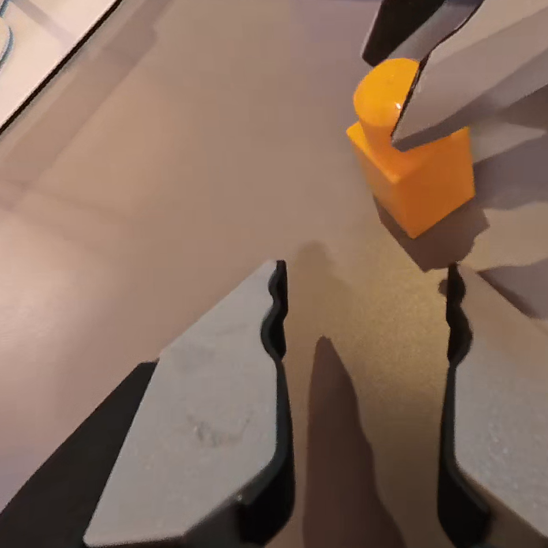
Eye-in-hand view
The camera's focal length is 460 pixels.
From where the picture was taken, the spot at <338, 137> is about 0.217 m away.
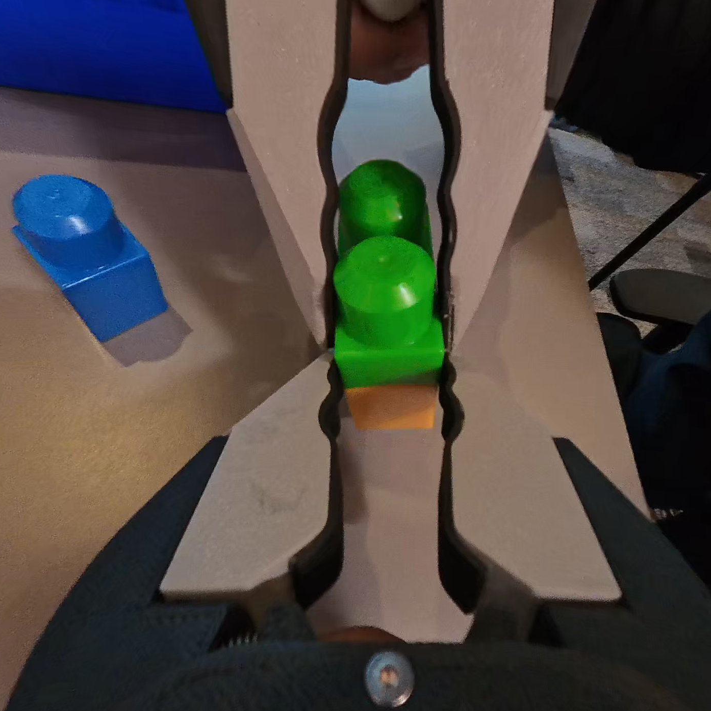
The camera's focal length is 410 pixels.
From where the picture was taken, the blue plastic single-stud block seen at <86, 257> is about 0.155 m away.
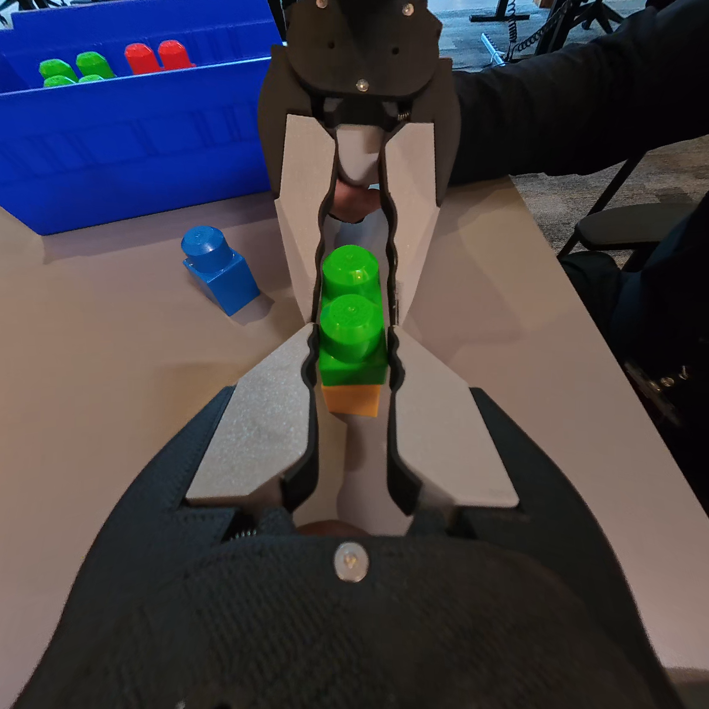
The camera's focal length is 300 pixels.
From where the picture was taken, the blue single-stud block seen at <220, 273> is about 0.200 m away.
